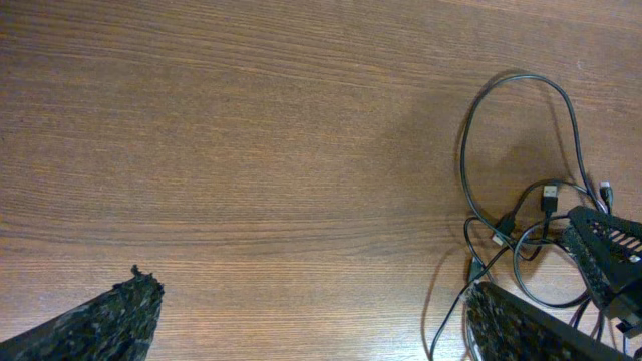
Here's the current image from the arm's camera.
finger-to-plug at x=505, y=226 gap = 0.325 m
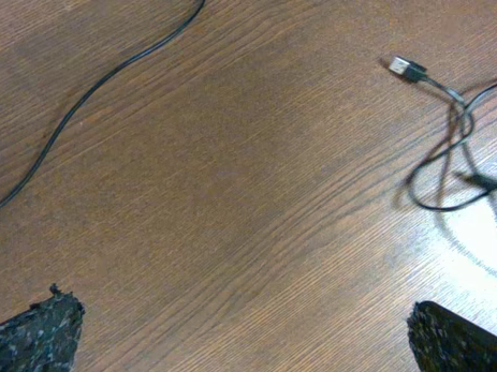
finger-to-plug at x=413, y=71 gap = 0.290 m
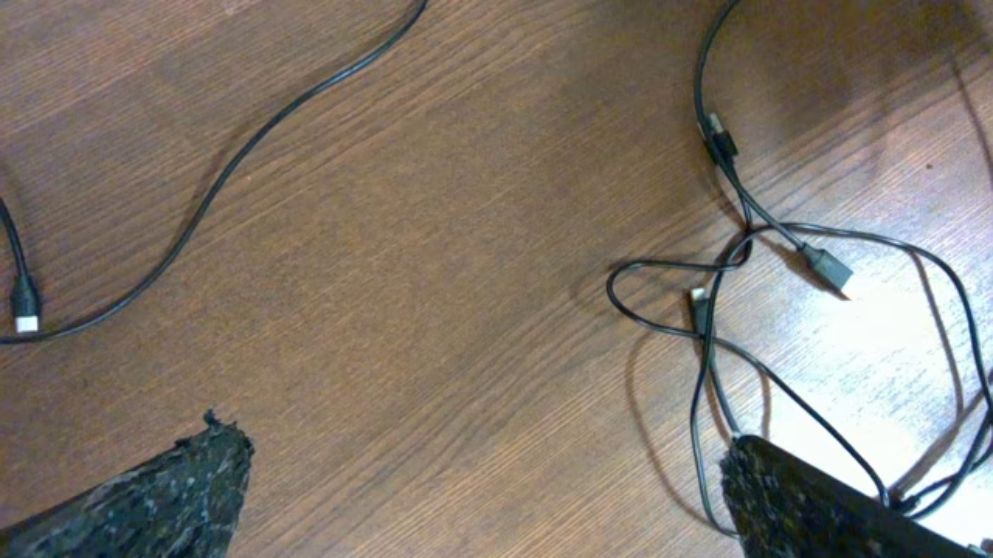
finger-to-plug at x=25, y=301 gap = 0.287 m
